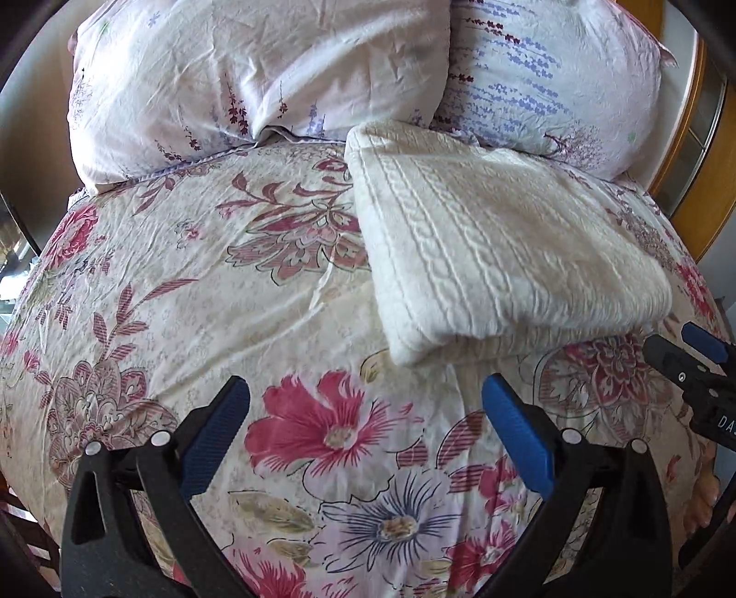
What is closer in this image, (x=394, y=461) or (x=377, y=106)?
(x=394, y=461)

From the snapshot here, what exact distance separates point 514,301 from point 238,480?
0.14 metres

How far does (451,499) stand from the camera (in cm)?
10.1

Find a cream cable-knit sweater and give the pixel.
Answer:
(497, 248)

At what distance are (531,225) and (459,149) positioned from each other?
0.588ft

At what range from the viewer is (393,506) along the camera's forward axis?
0.10 metres

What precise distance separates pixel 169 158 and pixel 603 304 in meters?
0.42

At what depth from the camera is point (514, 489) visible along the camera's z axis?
3.96 inches

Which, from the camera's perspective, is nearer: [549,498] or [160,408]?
[549,498]

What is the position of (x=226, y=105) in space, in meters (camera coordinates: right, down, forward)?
(-0.143, -0.198, 0.210)

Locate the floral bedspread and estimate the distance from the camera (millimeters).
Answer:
(184, 298), 156 millimeters

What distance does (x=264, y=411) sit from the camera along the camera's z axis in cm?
12.2

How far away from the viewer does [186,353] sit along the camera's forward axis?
0.439 ft

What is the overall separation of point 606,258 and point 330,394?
0.20 m

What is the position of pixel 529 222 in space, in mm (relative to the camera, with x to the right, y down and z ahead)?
(95, -45, 140)

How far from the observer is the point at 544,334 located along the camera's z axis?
0.14 meters

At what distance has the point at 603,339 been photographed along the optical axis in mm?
155

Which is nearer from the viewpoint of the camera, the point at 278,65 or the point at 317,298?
the point at 317,298

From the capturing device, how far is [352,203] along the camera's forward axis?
0.725 ft
